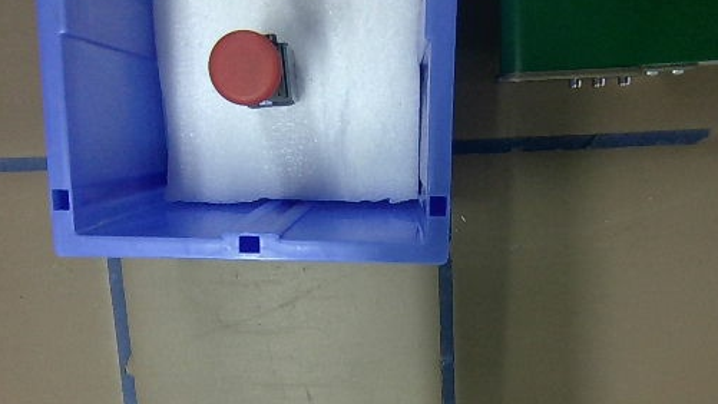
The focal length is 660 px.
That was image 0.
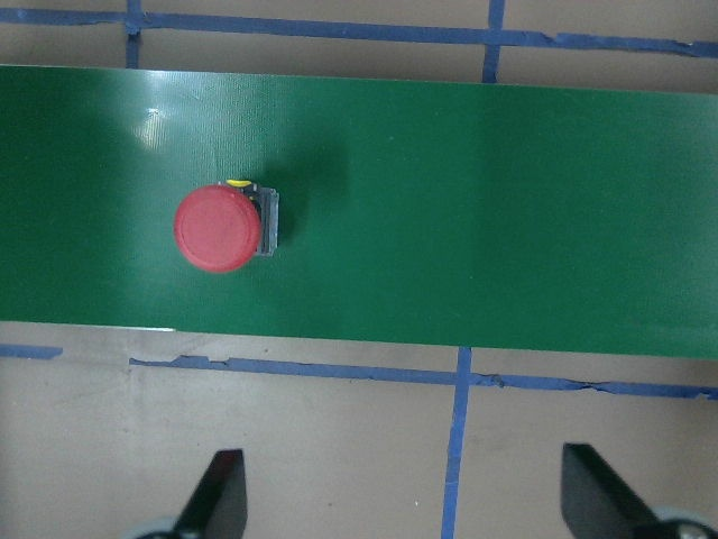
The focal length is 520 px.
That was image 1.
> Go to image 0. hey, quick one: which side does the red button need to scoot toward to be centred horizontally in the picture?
right
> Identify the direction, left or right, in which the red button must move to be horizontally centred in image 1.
right
